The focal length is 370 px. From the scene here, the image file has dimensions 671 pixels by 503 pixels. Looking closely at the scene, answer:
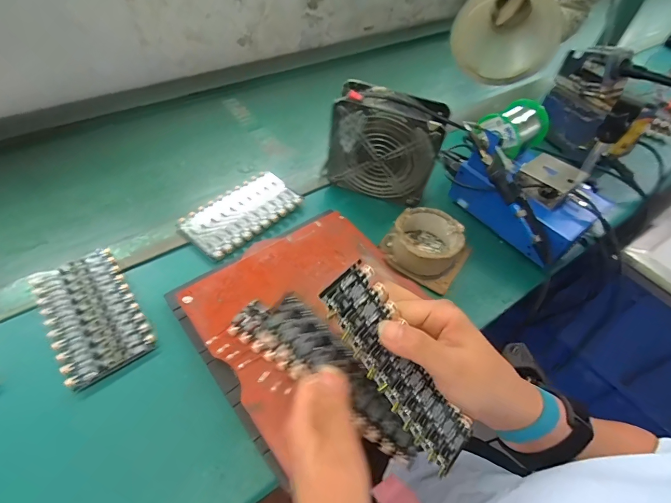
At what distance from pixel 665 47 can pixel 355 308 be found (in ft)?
4.385

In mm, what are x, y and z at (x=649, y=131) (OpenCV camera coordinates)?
(636, -242, 745)

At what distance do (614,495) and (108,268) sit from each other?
51.7cm

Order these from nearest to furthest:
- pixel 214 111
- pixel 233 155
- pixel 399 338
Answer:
pixel 399 338 → pixel 233 155 → pixel 214 111

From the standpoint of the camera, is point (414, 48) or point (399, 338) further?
point (414, 48)

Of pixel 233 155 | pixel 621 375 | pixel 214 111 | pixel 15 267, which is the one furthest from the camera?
pixel 621 375

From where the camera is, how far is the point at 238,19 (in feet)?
2.527

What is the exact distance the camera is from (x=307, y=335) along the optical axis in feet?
0.923

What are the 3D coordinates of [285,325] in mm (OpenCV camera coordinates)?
(-37, 56, 275)

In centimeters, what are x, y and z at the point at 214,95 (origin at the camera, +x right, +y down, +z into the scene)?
(-24.4, -31.6, 74.5)

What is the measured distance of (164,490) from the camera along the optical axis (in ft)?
1.118

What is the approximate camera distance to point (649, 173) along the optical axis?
0.712 m

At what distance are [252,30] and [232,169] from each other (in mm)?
416

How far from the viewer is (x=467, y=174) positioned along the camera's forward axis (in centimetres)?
53.9

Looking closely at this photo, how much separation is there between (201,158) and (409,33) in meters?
0.716

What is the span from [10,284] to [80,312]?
114 mm

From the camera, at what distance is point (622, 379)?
91.3cm

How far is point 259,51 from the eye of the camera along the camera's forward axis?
86.0 centimetres

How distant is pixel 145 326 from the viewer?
0.410 metres

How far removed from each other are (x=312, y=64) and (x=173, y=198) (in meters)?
0.489

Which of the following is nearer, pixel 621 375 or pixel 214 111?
pixel 214 111

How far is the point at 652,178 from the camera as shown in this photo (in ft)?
2.343

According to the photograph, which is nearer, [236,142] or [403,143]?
[403,143]
